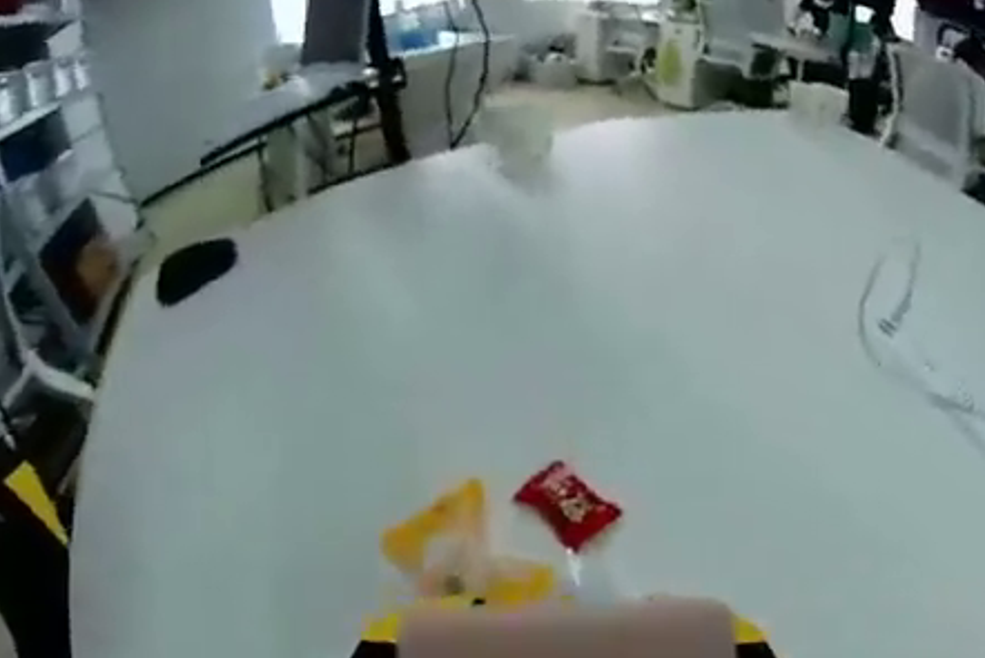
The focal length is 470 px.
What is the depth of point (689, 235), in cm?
37.6
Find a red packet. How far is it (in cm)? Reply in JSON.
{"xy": [569, 496], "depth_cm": 20.0}
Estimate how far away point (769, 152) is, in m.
0.545
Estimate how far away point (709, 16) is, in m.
2.607
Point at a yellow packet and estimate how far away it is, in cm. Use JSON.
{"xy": [435, 531], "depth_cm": 18.2}
